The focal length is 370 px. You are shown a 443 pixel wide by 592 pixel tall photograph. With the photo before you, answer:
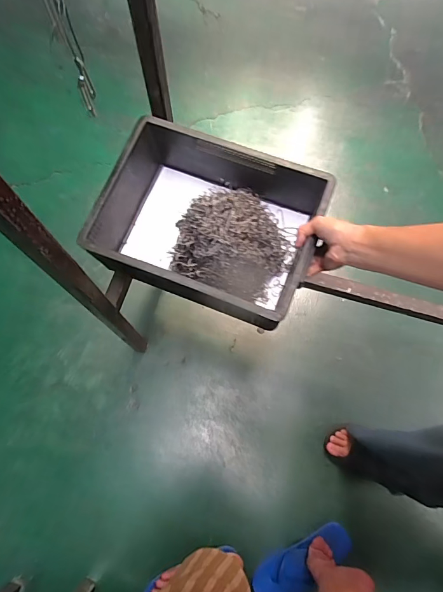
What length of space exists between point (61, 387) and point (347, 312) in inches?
32.29

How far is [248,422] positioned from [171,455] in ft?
0.706

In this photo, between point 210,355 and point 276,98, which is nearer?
point 210,355

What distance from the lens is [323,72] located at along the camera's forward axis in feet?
4.452

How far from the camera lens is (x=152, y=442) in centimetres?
93.9

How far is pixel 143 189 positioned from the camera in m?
0.704

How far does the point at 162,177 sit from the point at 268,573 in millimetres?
888

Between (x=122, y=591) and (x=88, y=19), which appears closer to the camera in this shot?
(x=122, y=591)

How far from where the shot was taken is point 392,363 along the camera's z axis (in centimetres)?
103.9

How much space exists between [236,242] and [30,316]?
2.519 ft

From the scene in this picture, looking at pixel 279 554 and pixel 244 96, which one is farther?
pixel 244 96

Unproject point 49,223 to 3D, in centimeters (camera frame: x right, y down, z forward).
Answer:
(-54.8, -22.8, 118.5)

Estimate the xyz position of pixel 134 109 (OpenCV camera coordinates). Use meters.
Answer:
(-0.311, -0.663, 1.340)

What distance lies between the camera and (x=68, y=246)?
3.998 ft

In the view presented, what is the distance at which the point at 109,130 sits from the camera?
4.138ft

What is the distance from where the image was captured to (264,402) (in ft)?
3.158

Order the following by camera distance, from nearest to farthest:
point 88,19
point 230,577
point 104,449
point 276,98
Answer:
point 230,577 → point 104,449 → point 276,98 → point 88,19

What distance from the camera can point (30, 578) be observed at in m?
0.844

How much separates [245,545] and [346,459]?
1.050ft

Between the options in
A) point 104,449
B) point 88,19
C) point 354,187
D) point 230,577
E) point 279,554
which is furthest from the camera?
point 88,19

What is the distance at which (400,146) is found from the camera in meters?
1.239

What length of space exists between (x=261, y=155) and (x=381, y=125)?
92.4cm

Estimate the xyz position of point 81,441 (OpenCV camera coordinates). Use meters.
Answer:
(-0.359, 0.372, 0.933)
